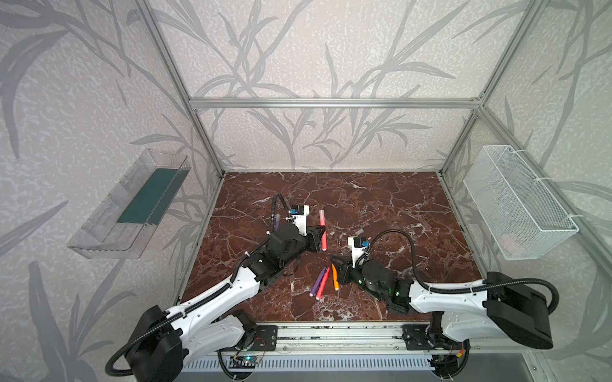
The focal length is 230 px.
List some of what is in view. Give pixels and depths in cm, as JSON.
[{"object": "aluminium front rail", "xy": [293, 338], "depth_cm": 76.5}]
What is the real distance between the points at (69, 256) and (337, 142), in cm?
98.0
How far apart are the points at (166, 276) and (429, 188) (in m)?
1.198
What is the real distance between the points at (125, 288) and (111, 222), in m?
0.208
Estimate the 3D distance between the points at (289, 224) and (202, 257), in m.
0.538
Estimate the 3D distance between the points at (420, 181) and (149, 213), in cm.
112.9
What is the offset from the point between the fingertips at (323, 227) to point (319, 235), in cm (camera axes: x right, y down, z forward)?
-1.2, 2.1, -2.8
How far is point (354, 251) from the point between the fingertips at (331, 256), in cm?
10.9
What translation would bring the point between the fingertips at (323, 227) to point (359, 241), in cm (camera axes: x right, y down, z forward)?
10.7, 2.9, -8.2
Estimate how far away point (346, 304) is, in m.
0.822
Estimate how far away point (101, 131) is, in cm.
61.0
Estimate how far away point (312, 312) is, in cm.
80.9
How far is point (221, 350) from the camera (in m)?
0.725
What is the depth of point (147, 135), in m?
0.772
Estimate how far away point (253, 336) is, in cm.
67.9
